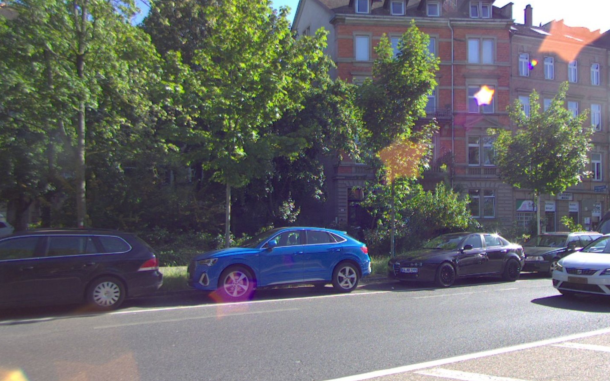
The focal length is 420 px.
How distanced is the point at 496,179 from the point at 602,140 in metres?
10.8

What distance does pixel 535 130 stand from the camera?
54.3 feet

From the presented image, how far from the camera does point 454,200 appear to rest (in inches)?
756

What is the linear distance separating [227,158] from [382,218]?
9.01 meters

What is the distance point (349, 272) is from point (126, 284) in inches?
195

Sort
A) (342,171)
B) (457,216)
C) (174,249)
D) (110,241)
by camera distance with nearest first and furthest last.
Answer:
(110,241)
(174,249)
(457,216)
(342,171)

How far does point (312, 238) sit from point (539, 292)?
16.7ft

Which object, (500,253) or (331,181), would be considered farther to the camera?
(331,181)

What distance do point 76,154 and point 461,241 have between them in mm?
12087

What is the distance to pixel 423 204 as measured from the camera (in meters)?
19.4

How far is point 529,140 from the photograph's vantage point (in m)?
16.6

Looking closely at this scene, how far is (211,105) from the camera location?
420 inches

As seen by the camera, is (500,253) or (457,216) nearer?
(500,253)

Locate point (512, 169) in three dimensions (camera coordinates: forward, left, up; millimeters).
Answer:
(18007, -9102, 906)

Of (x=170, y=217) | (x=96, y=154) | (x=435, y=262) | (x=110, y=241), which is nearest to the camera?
(x=110, y=241)

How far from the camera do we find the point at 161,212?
1714cm

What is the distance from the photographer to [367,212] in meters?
20.9

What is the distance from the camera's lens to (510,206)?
30.9 meters

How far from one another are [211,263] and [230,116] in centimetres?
538

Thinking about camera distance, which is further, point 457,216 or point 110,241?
point 457,216

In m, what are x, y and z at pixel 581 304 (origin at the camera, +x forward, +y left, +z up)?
(7.15, -4.97, -1.96)

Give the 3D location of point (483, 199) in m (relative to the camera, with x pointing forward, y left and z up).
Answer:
(32.34, -14.08, -0.66)

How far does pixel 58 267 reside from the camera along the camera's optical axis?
7.79 meters
